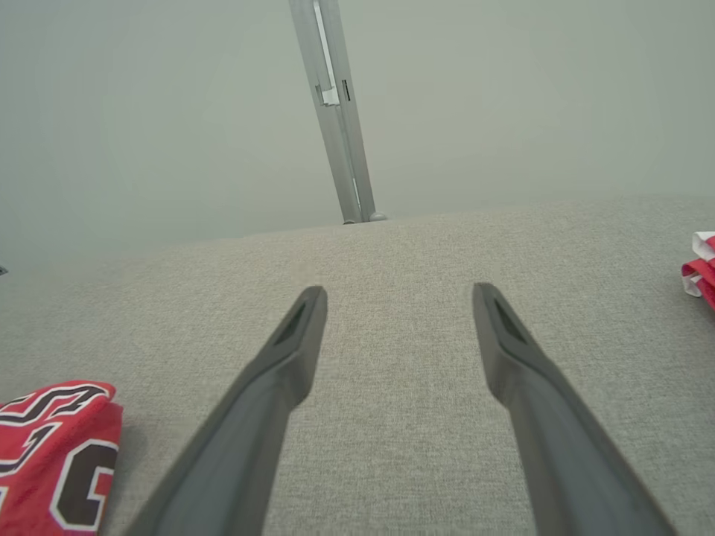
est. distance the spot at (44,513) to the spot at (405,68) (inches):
27.5
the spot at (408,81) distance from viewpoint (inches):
25.5
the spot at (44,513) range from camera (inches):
6.9
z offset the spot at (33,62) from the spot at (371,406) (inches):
19.0
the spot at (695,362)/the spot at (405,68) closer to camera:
spot at (695,362)
